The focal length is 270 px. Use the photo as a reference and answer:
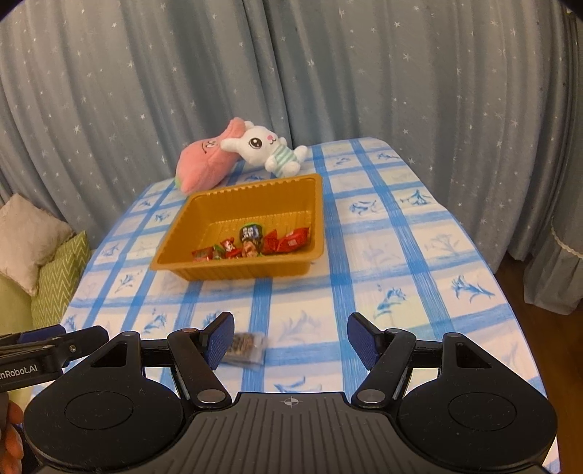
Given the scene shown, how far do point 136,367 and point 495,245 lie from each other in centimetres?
139.2

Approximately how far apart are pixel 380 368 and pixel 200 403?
0.159 feet

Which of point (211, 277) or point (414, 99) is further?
point (414, 99)

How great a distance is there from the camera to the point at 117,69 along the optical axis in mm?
598

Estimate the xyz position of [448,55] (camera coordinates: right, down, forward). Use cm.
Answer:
(52.3, -65.1, 61.3)

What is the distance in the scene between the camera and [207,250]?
447 mm

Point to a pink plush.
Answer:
(204, 160)

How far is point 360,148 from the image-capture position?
0.703 meters

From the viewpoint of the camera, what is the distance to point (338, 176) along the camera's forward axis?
601 mm

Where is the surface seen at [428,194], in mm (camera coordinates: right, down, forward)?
(269, -113, 479)

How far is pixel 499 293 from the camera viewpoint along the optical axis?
28.7 cm

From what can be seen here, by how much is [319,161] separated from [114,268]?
0.562 meters

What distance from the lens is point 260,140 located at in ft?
1.862

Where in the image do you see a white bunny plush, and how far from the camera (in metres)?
(265,149), 0.573 metres

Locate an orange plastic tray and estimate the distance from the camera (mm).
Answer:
(182, 222), 473 mm

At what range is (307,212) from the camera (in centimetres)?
50.7

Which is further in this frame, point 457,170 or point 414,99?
point 457,170

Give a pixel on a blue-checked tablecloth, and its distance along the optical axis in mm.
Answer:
(400,255), 386 mm

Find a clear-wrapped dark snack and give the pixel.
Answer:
(245, 348)

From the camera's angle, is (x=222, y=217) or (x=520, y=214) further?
(x=520, y=214)

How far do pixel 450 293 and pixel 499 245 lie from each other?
3.401ft

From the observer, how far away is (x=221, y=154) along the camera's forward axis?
60.9cm
